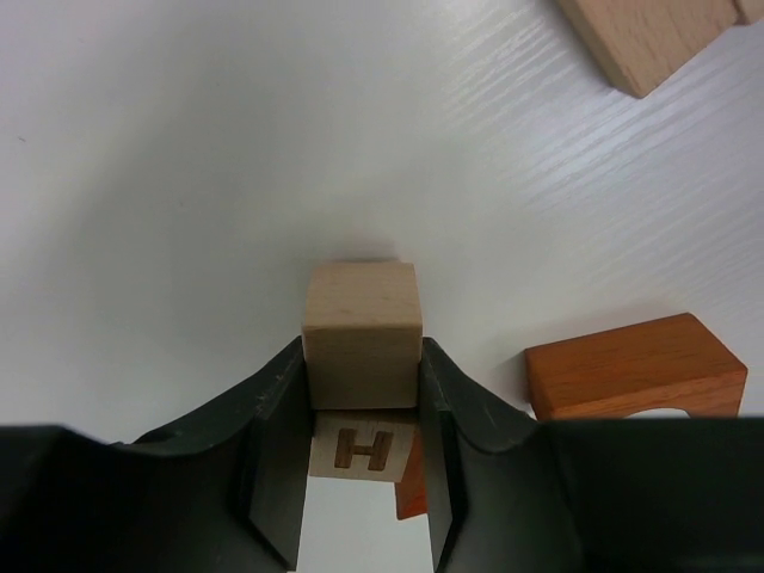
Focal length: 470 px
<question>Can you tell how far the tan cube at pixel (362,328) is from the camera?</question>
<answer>Approximately 0.113 m.</answer>
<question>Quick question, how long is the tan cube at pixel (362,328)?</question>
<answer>Approximately 0.040 m.</answer>
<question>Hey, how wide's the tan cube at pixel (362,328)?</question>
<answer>Approximately 0.029 m.</answer>
